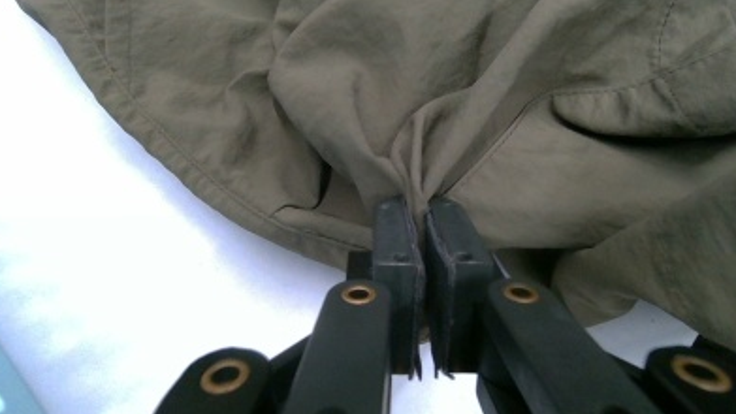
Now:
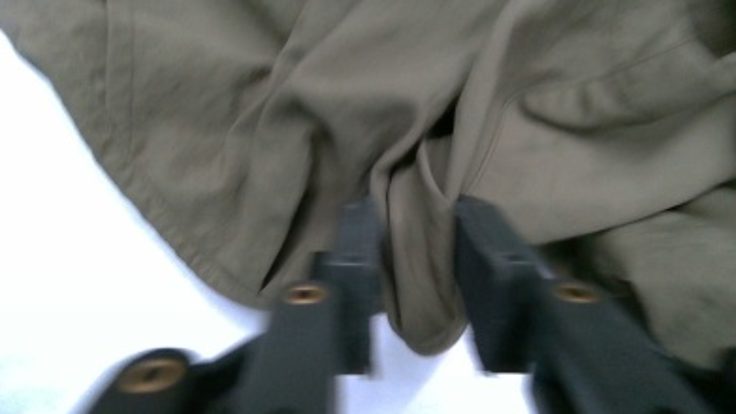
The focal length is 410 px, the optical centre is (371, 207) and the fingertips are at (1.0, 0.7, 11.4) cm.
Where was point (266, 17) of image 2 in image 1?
out of view
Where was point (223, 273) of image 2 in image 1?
[231, 196]
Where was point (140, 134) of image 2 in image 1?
[138, 80]
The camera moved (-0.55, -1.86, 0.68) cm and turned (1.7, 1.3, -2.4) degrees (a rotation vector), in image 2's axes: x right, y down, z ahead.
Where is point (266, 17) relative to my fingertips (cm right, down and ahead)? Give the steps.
Same point in image 1: out of view, so can't triangulate
Depth ~ 17.2 cm
Right of the camera = (x - centre x) * depth / focal length = (266 - 371) * 17.2 / 410 = -4.4 cm
Down from the camera = (y - centre y) * depth / focal length = (17 - 207) * 17.2 / 410 = -8.0 cm
From the fingertips = (right, down, depth) - fingertips = (-4.4, -8.0, 17.2) - (1.0, 0.7, 11.4) = (-5.4, -8.7, 5.8) cm
Between the fingers? no
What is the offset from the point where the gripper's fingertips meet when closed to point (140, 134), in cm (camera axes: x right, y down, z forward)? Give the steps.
Same point in image 1: (138, 80)
Lens distortion: small
Without the rotation = (138, 80) rotated by (-1.7, -1.3, 2.4) degrees = (133, 82)
Shift in y = 82 - 134 = -52 px
Pixels from centre = 82 - 207 = -125 px
Depth = (focal length * move down - pixels from centre * move ahead) / shift = (410 * (-1.86) - (-125) * 0.68) / (-52) = (-762.6 - (-85)) / (-52) = -677.6 / (-52) = 13.0 cm
Right of the camera = (x - centre x) * depth / focal length = (140 - 371) * 13.0 / 410 = -7.3 cm
Down from the camera = (y - centre y) * depth / focal length = (134 - 207) * 13.0 / 410 = -2.3 cm
From the fingertips = (right, down, depth) - fingertips = (-7.3, -2.3, 13.0) - (1.0, 0.7, 11.4) = (-8.3, -3.0, 1.6) cm
Between the fingers? no
